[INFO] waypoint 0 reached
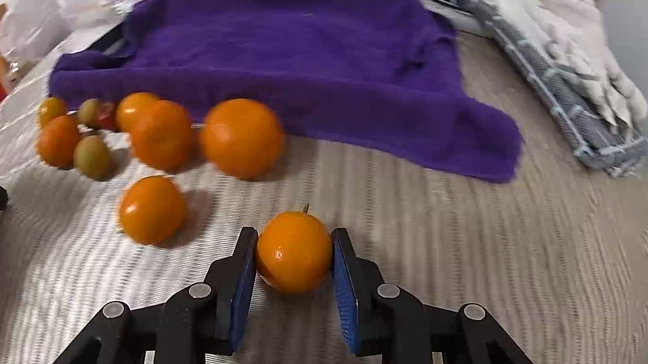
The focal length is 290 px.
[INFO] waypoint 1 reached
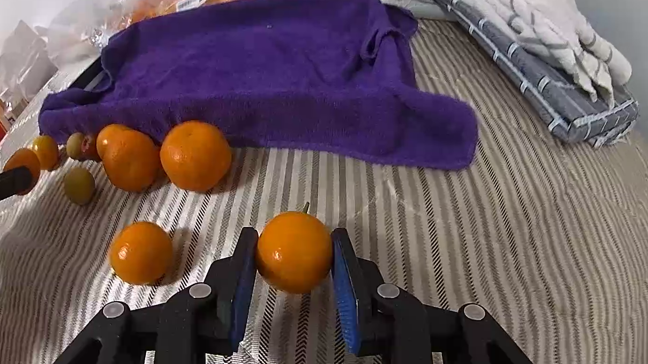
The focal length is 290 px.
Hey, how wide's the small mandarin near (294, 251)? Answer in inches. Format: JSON {"result_in": 1.1}
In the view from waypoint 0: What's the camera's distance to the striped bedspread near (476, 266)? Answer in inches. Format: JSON {"result_in": 4.5}
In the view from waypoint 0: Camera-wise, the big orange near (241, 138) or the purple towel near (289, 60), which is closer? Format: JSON {"result": "big orange"}
